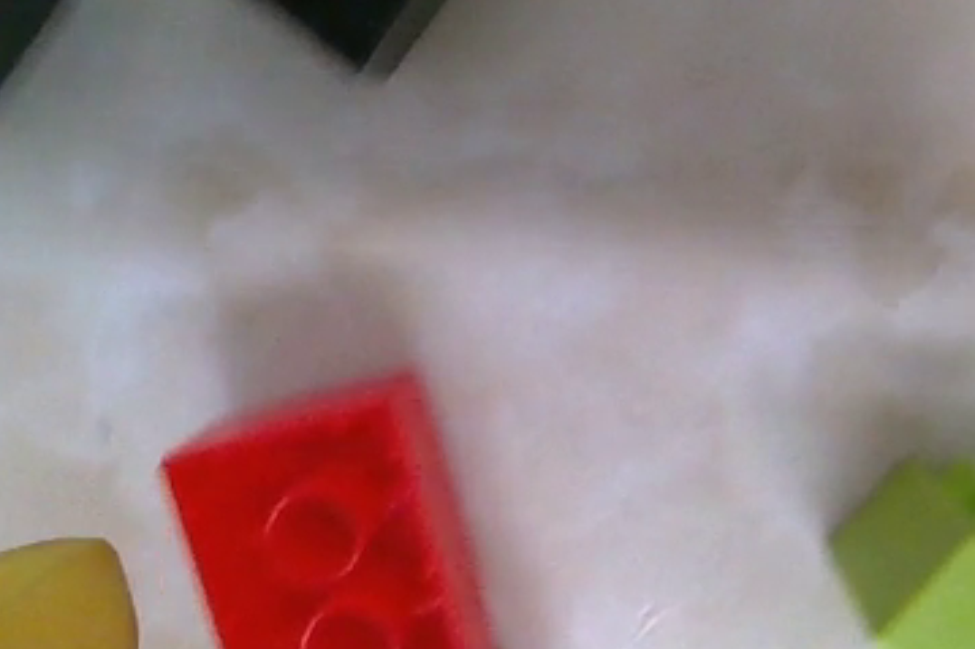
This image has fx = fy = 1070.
Operator: In the photo, does the red lego at pixel (316, 503) appear to the left of the hand? Answer yes or no.
Robot: yes
Operator: Would the hand remain short of the red lego at pixel (316, 503) following a 6.5cm forward move along its axis? Answer yes or no.
Robot: no
